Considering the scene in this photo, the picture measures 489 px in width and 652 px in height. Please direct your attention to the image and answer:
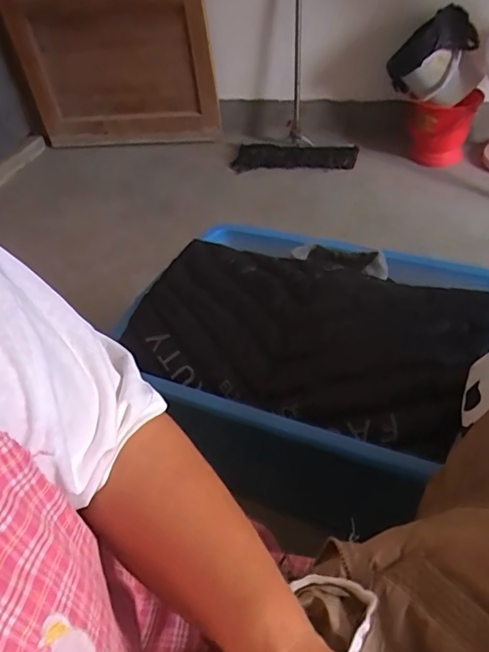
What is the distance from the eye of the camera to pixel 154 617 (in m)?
0.362

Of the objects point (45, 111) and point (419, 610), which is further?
point (45, 111)

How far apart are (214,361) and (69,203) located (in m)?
1.532

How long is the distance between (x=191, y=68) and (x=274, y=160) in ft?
1.457

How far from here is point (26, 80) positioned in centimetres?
198.6

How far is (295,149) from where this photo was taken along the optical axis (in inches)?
78.50

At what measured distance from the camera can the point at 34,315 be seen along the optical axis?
10.54 inches

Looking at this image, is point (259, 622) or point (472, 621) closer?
point (259, 622)

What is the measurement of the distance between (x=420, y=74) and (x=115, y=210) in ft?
3.856

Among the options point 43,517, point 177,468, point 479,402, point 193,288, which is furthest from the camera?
point 193,288

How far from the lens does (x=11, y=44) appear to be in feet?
6.143

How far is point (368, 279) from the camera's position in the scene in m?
0.865

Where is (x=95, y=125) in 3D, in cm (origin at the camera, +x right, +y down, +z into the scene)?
(-65.4, -88.3, 229.9)

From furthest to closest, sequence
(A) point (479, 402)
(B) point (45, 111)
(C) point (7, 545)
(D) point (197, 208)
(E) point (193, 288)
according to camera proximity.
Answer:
(B) point (45, 111) → (D) point (197, 208) → (E) point (193, 288) → (A) point (479, 402) → (C) point (7, 545)

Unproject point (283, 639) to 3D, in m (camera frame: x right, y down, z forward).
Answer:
(0.018, 0.146, 0.229)

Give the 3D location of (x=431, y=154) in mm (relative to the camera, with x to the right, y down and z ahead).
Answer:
(738, -675, 1988)

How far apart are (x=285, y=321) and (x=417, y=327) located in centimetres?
21.1

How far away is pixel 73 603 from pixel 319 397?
1.718 feet

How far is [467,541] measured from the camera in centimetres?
33.2

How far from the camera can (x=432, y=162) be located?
2.025m

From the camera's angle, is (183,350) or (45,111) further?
(45,111)

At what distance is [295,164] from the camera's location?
6.554ft

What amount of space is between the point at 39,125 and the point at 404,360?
1.927 metres
